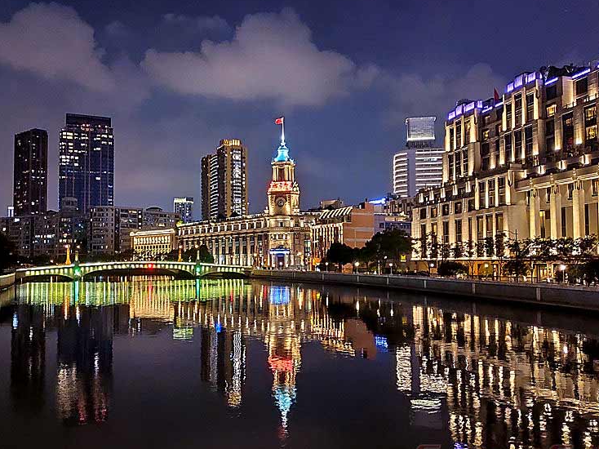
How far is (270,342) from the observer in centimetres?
2638

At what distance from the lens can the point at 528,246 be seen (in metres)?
70.6

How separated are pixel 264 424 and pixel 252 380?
4.73 meters

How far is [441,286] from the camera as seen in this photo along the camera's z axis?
5554 centimetres

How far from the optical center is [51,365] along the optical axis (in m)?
20.8

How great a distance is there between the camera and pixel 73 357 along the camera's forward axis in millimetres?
22427

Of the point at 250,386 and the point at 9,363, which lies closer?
the point at 250,386

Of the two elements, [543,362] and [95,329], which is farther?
[95,329]

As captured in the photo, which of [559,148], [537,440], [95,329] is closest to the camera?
[537,440]

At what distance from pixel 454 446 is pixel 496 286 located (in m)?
36.9

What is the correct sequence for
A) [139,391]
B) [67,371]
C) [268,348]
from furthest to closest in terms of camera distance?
[268,348] → [67,371] → [139,391]

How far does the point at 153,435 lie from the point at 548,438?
795 cm

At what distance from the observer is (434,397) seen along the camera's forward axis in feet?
49.3

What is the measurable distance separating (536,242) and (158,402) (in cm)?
5879

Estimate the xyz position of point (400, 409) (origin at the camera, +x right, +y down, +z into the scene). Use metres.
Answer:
(2.43, 4.46, 14.15)

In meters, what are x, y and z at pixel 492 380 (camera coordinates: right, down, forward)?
(5.60, 4.51, 17.05)

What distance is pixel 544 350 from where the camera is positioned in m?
22.2

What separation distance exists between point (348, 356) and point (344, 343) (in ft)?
11.8

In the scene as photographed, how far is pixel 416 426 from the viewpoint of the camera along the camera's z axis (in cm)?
1258

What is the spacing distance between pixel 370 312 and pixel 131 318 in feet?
52.6

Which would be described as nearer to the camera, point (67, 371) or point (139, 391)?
point (139, 391)

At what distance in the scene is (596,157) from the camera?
220 feet

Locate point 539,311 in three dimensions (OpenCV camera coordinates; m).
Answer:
(15.11, 5.48, 37.05)
